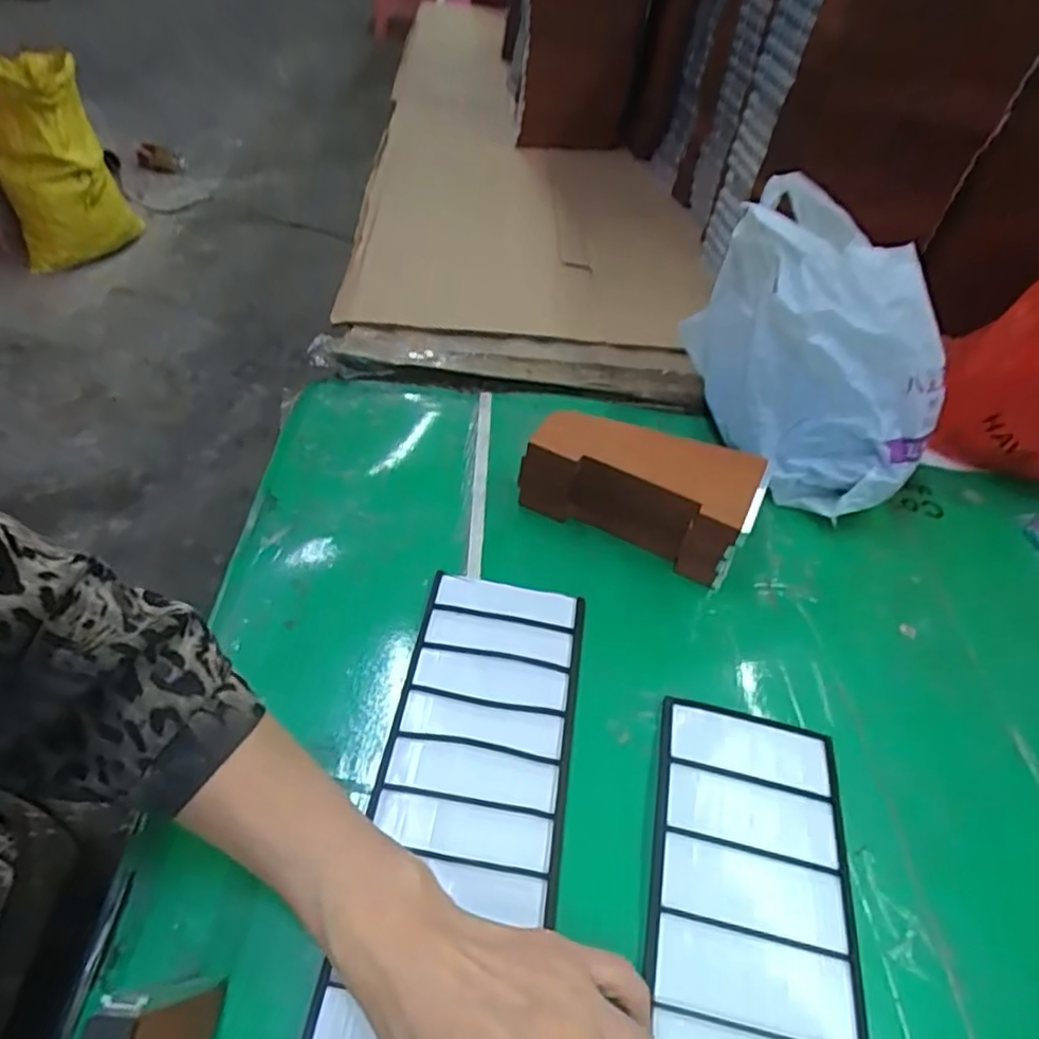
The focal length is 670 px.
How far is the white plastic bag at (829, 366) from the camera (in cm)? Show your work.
Edge pixels: (914, 246), (774, 502)
Physical size: about 22.0 cm
Apparent size = sqrt((914 - 774)^2 + (502 - 246)^2) = 292 px
Distance = focal length * physical size / apparent size = 670 * 22.0 / 292 = 50.5 cm
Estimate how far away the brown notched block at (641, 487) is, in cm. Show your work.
Edge pixels: (531, 434), (749, 529)
Physical size: about 16.8 cm
Apparent size = sqrt((749 - 531)^2 + (529 - 434)^2) = 238 px
Distance = focal length * physical size / apparent size = 670 * 16.8 / 238 = 47.3 cm
